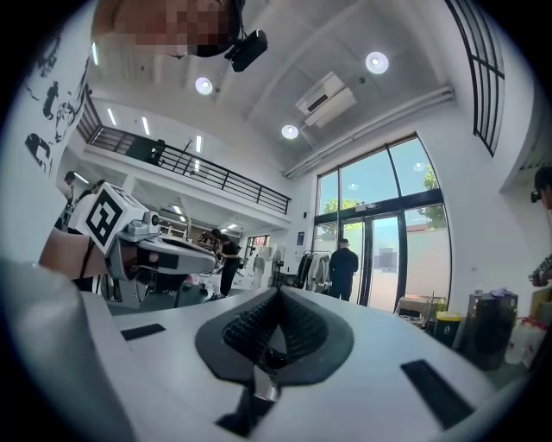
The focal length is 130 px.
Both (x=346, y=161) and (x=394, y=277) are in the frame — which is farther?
(x=346, y=161)

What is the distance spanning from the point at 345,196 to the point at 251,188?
12.801ft

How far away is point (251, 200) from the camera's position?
5.49 m

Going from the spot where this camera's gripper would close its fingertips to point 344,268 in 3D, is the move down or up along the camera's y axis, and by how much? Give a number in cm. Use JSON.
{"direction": "down", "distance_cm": 92.4}

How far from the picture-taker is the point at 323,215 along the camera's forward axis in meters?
4.81

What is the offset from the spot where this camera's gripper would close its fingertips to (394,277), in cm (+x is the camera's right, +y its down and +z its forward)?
(282.1, 123.1, 230.3)

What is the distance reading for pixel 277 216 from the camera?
18.891ft

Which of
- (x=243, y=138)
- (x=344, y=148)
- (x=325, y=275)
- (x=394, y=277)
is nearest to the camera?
(x=394, y=277)

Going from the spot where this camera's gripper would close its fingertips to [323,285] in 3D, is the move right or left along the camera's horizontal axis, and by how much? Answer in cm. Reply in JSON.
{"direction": "right", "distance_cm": 131.1}

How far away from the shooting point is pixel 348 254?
8.852 ft

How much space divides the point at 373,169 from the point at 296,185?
367.2 cm

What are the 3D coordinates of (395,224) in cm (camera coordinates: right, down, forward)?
(303.0, -1.4, 271.4)

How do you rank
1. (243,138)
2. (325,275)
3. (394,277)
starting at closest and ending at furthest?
(394,277), (325,275), (243,138)

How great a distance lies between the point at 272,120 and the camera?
465.9 cm

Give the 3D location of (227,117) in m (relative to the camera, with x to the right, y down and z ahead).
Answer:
(-2.201, -4.598, 4.491)

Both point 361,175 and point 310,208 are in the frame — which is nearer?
point 361,175

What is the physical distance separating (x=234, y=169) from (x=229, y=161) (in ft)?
1.50

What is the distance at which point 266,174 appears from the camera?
612.9 cm

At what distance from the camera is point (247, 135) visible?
5.15m

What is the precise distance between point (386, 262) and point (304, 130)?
5546 mm

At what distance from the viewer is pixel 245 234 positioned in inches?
325.48

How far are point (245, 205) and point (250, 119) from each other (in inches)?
152.16

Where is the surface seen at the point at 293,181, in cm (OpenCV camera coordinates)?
(81.9, -229.1, 676.3)

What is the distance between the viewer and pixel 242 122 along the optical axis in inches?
192.06

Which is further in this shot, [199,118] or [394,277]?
[199,118]

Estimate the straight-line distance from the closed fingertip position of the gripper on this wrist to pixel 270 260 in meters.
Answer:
5.82

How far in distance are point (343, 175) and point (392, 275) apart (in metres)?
3.73
